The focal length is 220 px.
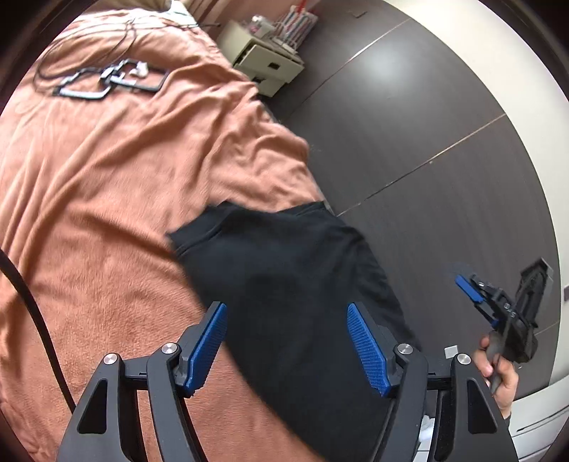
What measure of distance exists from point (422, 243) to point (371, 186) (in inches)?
15.54

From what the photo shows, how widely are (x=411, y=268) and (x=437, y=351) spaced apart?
1.989 ft

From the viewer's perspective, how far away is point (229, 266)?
0.642 feet

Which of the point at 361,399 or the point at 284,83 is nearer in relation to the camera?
the point at 361,399

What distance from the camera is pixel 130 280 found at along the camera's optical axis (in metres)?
0.146

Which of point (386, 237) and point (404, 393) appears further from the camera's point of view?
point (386, 237)

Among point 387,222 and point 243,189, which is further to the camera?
point 387,222

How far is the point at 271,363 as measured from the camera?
186 mm

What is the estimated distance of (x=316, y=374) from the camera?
196 millimetres

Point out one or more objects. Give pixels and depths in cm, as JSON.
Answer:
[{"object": "black garment", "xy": [292, 284], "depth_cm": 22.3}, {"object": "orange-brown bed cover", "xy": [106, 213], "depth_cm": 14.9}]

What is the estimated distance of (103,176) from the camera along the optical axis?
154 millimetres

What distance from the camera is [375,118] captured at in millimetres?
917

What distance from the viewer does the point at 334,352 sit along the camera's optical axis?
21.6cm

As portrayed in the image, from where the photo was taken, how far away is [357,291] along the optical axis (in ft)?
0.942

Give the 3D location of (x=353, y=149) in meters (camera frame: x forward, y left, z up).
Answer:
(1.052, -0.359, 0.521)

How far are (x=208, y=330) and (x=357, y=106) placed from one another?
124.2 cm

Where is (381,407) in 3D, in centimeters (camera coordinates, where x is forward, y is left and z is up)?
(20.8, -12.3, -20.8)

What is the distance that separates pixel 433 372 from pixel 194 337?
99 millimetres
